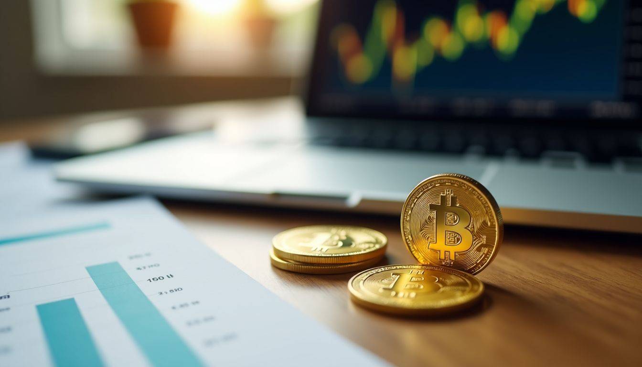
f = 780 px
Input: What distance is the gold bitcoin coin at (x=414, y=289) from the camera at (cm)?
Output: 22.9 cm
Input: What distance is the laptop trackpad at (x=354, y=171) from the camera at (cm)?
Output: 33.2 cm
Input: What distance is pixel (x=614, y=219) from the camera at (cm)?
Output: 25.9 cm
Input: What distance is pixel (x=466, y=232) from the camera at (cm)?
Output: 24.8 cm
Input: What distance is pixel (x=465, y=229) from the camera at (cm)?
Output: 24.9 cm
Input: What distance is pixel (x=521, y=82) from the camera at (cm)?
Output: 42.5 cm
